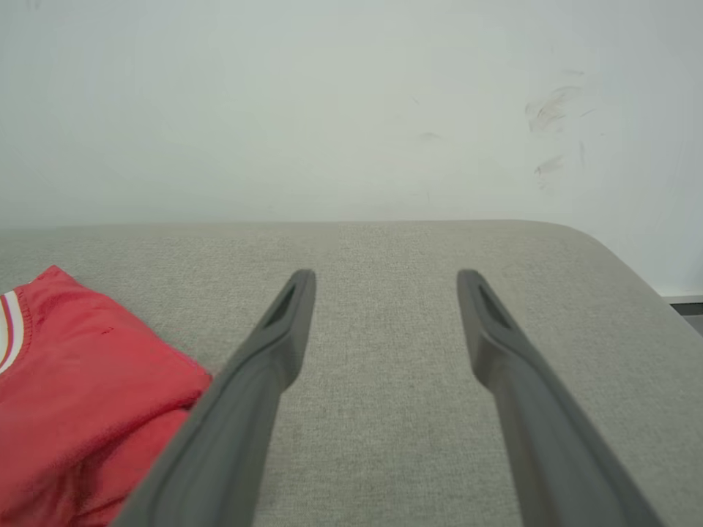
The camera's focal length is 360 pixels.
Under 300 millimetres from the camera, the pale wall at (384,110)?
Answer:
No
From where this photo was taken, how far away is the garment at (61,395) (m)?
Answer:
Close to 0.204 metres.
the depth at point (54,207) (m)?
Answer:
Roughly 0.634 metres from the viewpoint.
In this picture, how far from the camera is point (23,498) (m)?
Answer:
Depth: 0.164 metres.
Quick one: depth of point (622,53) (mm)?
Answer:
Around 477 millimetres.
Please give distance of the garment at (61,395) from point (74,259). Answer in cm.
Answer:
Somewhere around 24.8 centimetres.
